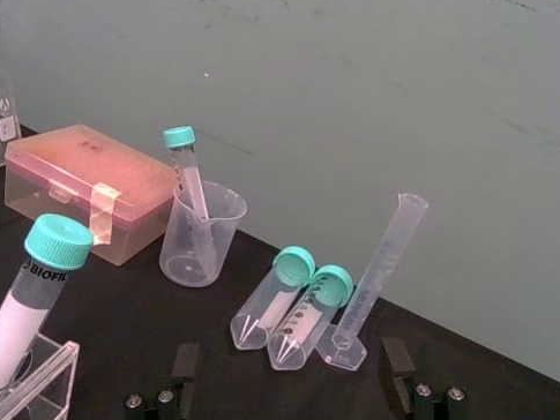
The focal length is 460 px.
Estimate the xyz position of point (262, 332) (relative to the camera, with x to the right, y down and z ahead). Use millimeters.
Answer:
(-12, 84, 315)

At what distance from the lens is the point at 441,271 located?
25.86 inches

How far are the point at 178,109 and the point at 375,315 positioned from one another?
0.46m

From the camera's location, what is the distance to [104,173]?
34.5 centimetres

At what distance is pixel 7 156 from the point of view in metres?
0.33

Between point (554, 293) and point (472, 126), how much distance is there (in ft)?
0.83

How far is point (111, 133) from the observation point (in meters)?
0.76

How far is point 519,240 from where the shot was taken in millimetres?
609

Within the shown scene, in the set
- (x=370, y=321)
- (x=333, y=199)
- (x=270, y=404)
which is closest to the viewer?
(x=270, y=404)

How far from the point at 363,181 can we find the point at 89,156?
39.6cm

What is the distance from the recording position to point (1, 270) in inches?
11.82

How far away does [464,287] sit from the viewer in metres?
0.66

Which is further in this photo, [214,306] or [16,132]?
[16,132]

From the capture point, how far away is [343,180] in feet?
2.15

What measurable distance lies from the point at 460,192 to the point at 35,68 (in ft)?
2.36

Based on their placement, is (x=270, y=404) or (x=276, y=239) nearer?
(x=270, y=404)

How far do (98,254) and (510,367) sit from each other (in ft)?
1.17

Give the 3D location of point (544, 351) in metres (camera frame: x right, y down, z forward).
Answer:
(0.370, 0.198, 0.652)

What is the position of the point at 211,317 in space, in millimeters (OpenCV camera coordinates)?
(-49, 77, 328)

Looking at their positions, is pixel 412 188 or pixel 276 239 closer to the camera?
pixel 412 188

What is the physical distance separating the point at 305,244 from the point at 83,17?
1.652 feet

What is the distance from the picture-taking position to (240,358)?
30.6cm

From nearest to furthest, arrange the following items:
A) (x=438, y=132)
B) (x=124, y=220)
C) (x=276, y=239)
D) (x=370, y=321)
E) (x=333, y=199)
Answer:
1. (x=124, y=220)
2. (x=370, y=321)
3. (x=438, y=132)
4. (x=333, y=199)
5. (x=276, y=239)
